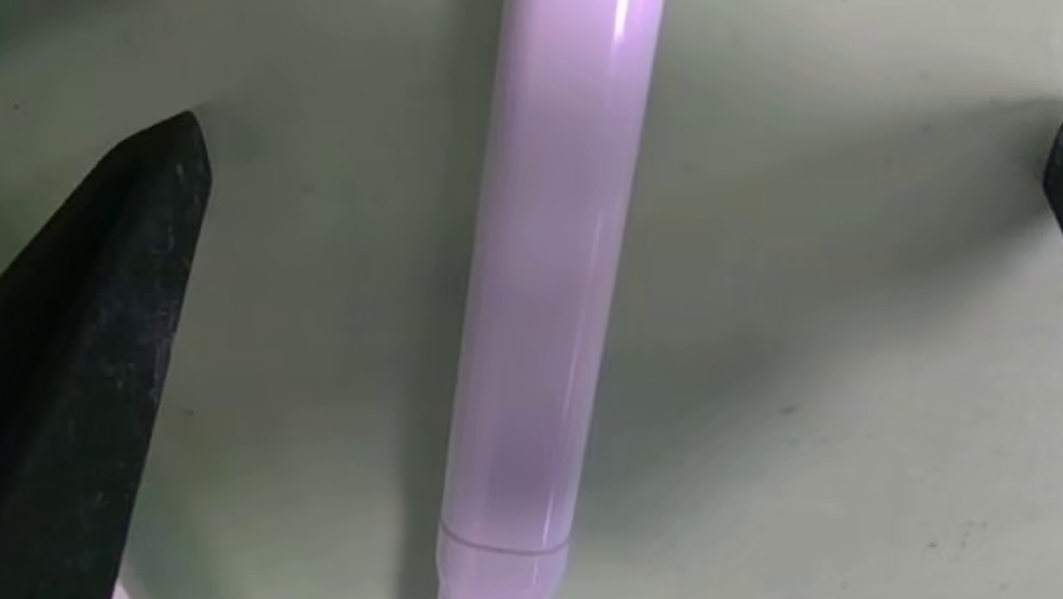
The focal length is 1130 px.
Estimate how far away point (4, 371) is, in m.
0.08
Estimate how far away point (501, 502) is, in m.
0.13
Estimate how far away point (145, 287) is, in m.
0.10
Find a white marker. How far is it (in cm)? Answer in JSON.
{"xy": [571, 231], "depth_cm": 11.9}
